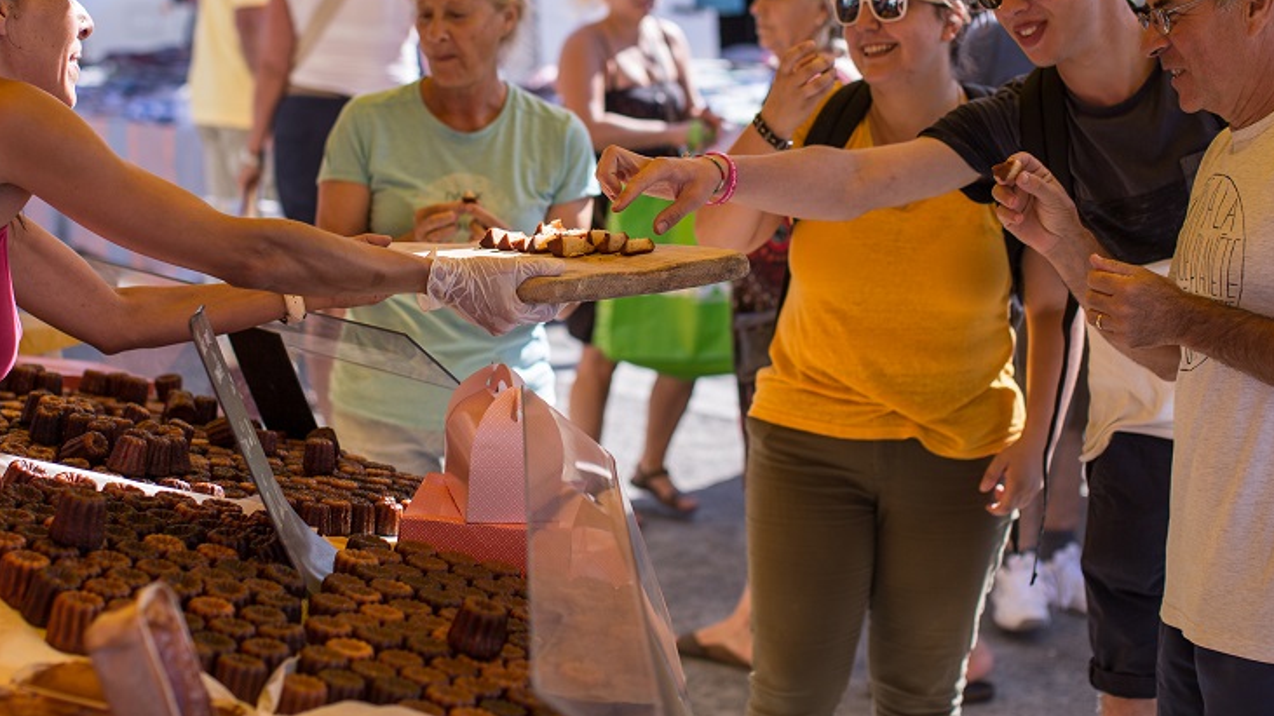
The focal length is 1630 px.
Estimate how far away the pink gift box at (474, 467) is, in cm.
229.3
